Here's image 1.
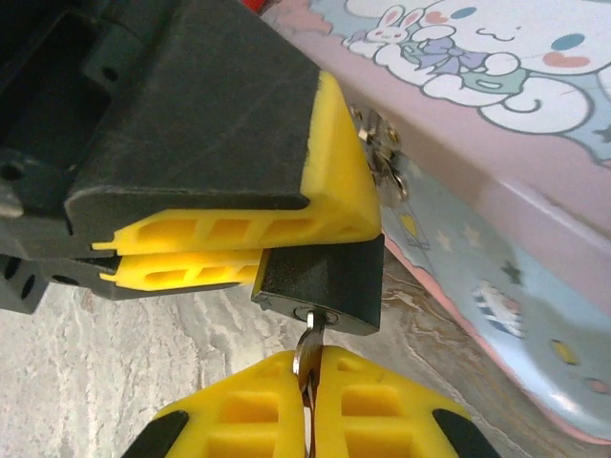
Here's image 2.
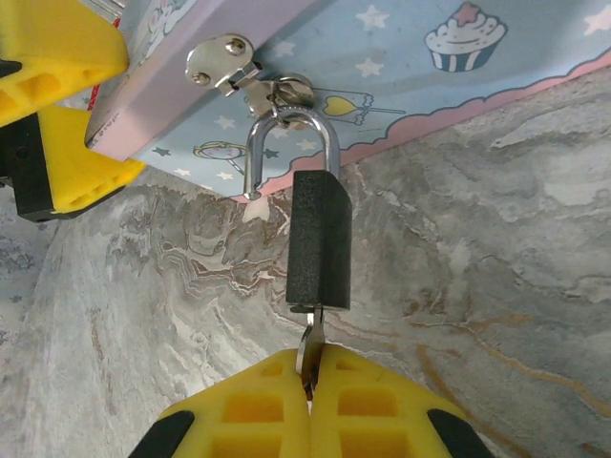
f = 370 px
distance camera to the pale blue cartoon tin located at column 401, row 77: 10.1 cm
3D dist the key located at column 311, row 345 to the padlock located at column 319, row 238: 2.4 cm
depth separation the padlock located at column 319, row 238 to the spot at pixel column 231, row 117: 4.0 cm
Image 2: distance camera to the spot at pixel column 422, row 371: 10.0 cm
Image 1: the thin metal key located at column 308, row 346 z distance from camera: 8.2 cm
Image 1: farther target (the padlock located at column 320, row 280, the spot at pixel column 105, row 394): the spot at pixel column 105, row 394
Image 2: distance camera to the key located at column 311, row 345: 8.3 cm
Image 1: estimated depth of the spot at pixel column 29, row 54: 5.8 cm
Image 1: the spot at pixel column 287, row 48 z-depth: 7.8 cm
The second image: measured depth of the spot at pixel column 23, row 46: 9.8 cm
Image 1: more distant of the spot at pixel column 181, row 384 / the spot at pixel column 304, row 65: the spot at pixel column 181, row 384
